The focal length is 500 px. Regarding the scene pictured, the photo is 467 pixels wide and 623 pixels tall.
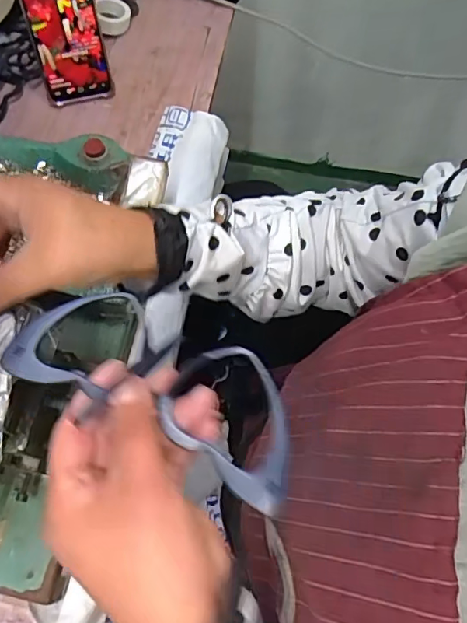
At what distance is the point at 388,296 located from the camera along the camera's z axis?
318 mm

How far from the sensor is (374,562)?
240 millimetres

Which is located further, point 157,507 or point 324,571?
point 324,571

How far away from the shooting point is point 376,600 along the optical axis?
0.23 metres

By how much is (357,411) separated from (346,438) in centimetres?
1.5

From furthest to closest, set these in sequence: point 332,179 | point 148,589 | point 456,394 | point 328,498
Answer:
point 332,179 > point 328,498 > point 456,394 > point 148,589

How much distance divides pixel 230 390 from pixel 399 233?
0.58 meters

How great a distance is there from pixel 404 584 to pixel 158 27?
2.159 ft

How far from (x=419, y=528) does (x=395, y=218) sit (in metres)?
0.18

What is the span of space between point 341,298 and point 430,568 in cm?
20.1

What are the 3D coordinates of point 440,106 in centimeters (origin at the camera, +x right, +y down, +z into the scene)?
(52.0, -52.0, 125.0)

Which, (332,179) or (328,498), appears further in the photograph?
(332,179)

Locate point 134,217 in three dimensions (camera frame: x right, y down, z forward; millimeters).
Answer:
(-58, -55, 283)

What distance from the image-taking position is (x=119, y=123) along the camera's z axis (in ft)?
1.84

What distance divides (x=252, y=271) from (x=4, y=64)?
0.46 metres

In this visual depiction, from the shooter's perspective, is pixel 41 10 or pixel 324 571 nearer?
pixel 324 571

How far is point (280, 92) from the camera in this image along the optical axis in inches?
44.86

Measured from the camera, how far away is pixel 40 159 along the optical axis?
18.06 inches

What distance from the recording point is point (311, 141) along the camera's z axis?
1.33m

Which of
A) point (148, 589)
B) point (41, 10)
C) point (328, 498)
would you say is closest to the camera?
point (148, 589)

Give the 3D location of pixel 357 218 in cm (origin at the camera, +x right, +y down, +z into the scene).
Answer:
(8.8, -6.8, 35.9)

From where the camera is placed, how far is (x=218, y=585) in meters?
0.23

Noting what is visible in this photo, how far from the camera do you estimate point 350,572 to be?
0.24 metres
